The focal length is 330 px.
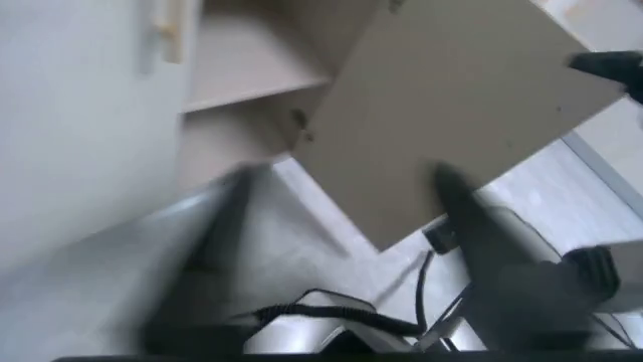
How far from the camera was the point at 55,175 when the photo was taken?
1.108ft

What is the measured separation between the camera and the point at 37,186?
33.5 cm
